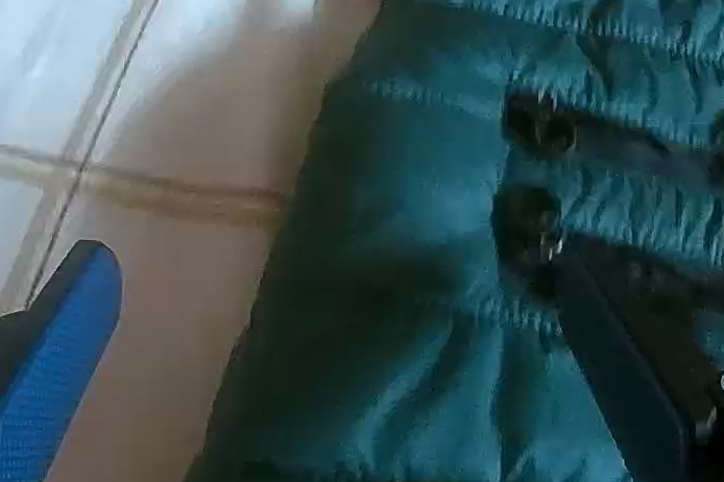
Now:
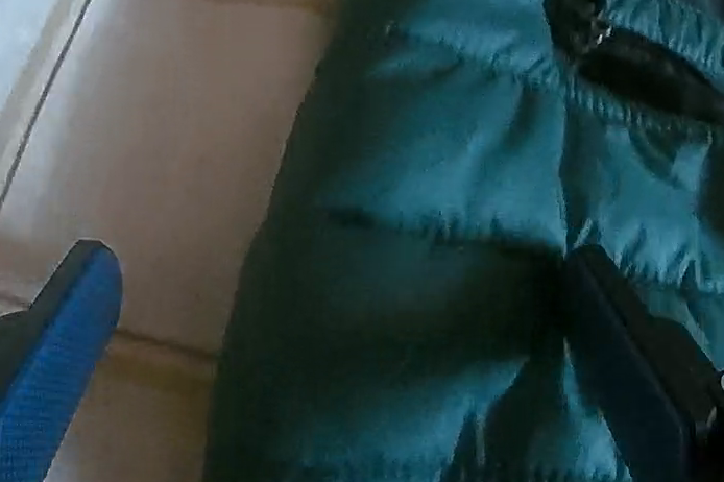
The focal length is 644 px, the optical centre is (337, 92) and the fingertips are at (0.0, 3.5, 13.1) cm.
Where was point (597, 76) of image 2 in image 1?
[549, 291]
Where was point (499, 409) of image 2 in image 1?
out of view
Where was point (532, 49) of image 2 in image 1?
[470, 277]
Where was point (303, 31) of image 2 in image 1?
[257, 250]
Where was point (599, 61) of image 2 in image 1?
[551, 274]
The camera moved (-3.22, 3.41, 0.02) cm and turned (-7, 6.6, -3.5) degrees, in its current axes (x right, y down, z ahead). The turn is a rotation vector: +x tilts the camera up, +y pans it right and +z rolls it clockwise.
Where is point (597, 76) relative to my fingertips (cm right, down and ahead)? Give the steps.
Match in image 1: (549, 291)
Lens distortion: large, but it mostly cancels out here
With the camera's turn undone = (549, 291) rotated by (7, -6.6, 3.5) degrees = (455, 213)
Shift in x = 455 - 597 = -142 px
Pixels from centre = 455 - 337 = 118 px
Depth = (focal length × move right - pixels from centre × move ahead) / shift = (644 × (-3.22) - 118 × 0.02) / (-142) = (-2073.68 - 2.36) / (-142) = -2076.04 / (-142) = 14.6 cm
Right of the camera ≈ 6.3 cm
Down from the camera ≈ -0.4 cm
Offset = (right, down, depth) - fingertips = (6.3, -0.4, 14.6) - (0.0, 3.5, 13.1) = (6.3, -3.9, 1.5) cm
Between the fingers? no
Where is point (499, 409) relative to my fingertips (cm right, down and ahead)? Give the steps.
Match in image 1: out of view, so can't triangulate
Depth by eye ≈ 9.8 cm
Right of the camera ≈ 2.8 cm
Down from the camera ≈ 5.4 cm
Offset = (right, down, depth) - fingertips = (2.8, 5.4, 9.8) - (0.0, 3.5, 13.1) = (2.8, 1.9, -3.3) cm
Between the fingers? maybe
